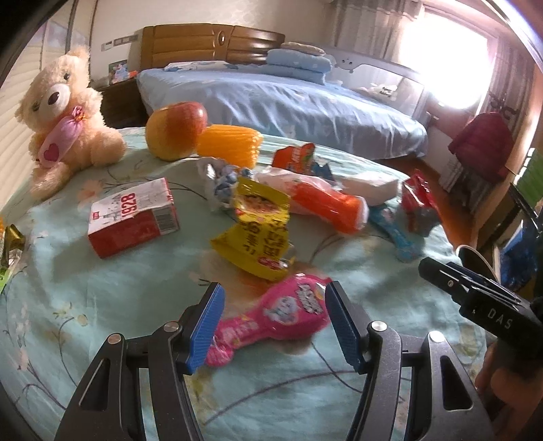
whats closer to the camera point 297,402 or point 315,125 point 297,402
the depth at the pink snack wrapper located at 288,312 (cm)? 12.9 cm
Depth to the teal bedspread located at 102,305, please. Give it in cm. 12.5 cm
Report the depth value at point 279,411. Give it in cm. 10.5 cm
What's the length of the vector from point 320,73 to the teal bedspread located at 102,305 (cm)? 188.0 cm
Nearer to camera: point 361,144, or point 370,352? point 370,352
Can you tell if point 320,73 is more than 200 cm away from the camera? nope
